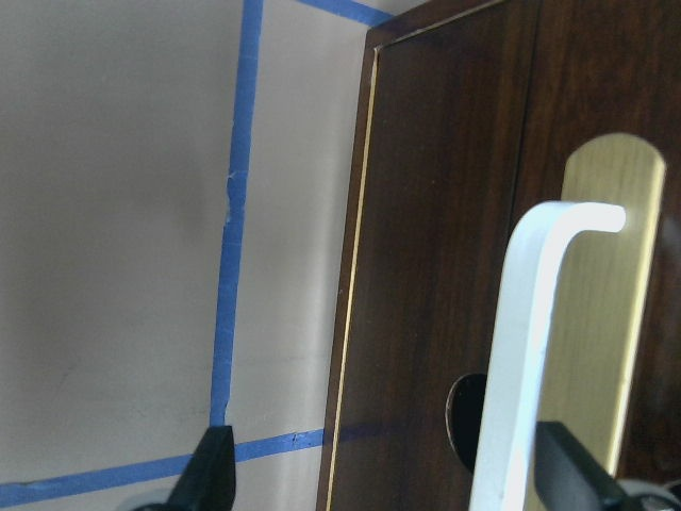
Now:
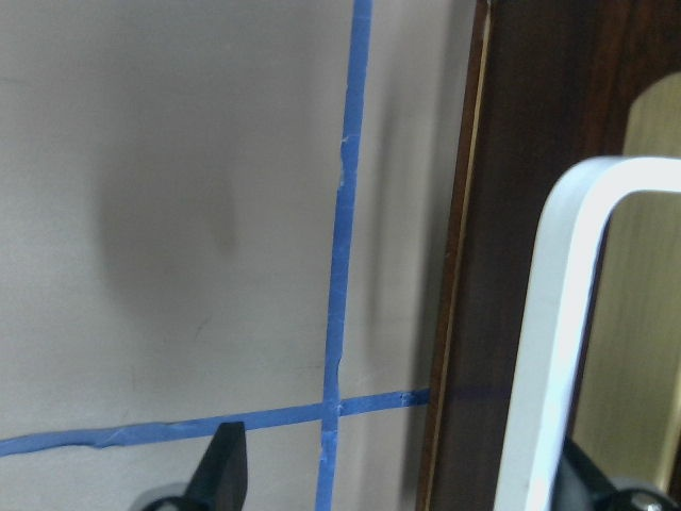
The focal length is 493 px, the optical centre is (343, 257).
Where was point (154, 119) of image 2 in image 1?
[15, 148]
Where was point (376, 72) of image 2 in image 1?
[263, 110]
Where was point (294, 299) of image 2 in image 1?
[175, 340]
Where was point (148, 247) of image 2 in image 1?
[4, 286]
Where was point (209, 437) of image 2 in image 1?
[75, 495]
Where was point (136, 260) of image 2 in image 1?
out of view
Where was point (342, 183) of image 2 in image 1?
[228, 219]
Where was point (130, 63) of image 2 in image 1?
out of view
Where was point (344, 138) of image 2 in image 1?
[230, 174]
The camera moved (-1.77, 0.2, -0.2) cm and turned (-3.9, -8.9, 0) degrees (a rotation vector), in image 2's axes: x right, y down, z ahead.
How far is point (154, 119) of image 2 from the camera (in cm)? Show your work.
Match in image 1: (15, 148)
Lens distortion: small
With the camera's turn undone = (15, 148) rotated by (3.9, 8.9, 0) degrees = (112, 123)
Shift in x = 112 - 154 = -42 px
Pixels from centre = 112 - 343 = -231 px
Depth = (focal length * move right - pixels from centre * move ahead) / shift = (493 * (-1.77) - (-231) * (-0.2)) / (-42) = (-872.61 - 46.2) / (-42) = -918.81 / (-42) = 21.9 cm
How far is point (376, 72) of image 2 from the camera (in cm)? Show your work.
Match in image 1: (263, 110)
Lens distortion: small
With the camera's turn undone = (263, 110) rotated by (3.9, 8.9, 0) degrees = (339, 75)
Shift in x = 339 - 376 = -37 px
Pixels from centre = 339 - 343 = -4 px
Depth = (focal length * move right - pixels from centre * move ahead) / shift = (493 * (-1.77) - (-4) * (-0.2)) / (-37) = (-872.61 - 0.8) / (-37) = -873.41 / (-37) = 23.6 cm
